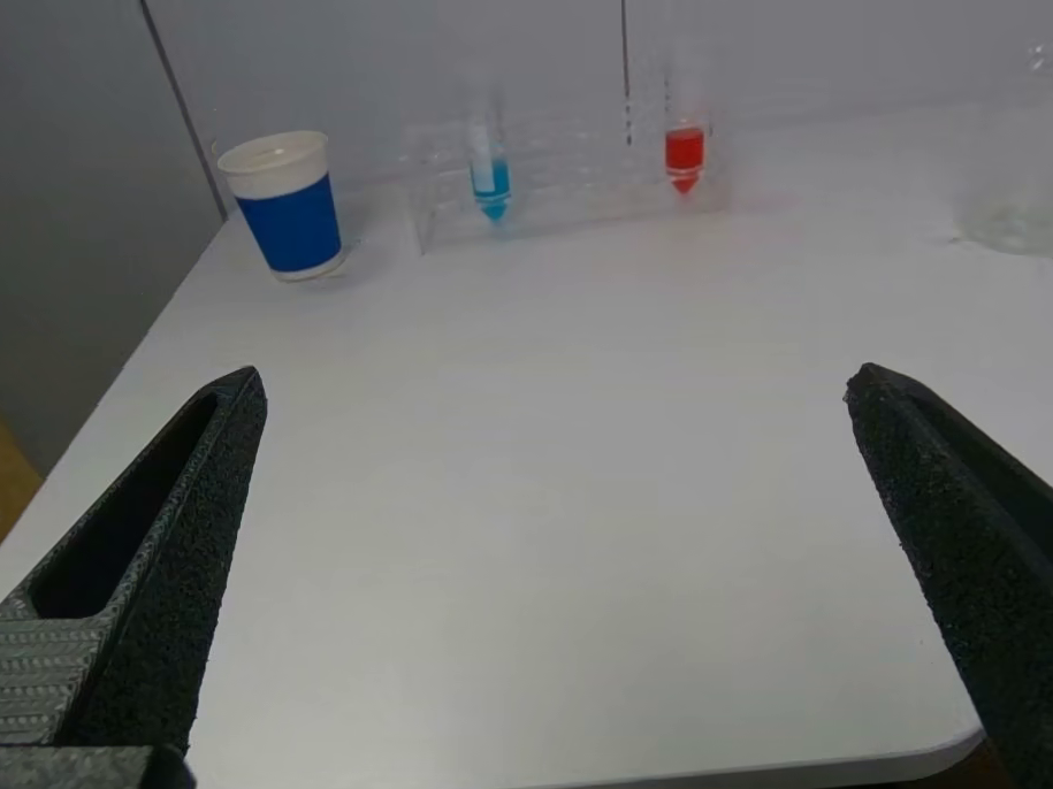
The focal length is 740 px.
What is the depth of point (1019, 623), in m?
0.080
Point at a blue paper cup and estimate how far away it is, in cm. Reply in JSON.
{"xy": [273, 168], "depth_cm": 50.8}
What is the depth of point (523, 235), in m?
0.563
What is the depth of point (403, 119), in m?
0.690
